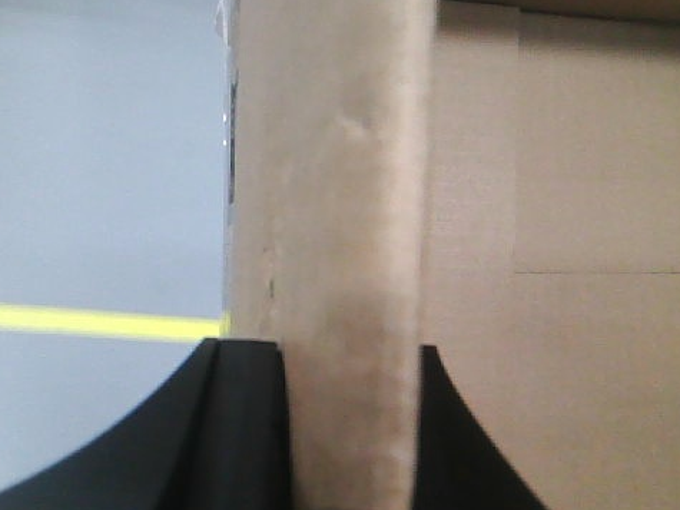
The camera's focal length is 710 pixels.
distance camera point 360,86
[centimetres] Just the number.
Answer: 9.0
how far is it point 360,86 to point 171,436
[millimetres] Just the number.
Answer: 48
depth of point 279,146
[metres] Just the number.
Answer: 0.136
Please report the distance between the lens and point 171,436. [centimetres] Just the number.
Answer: 8.2
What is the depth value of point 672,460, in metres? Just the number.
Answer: 0.369
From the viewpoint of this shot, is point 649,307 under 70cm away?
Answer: Yes.
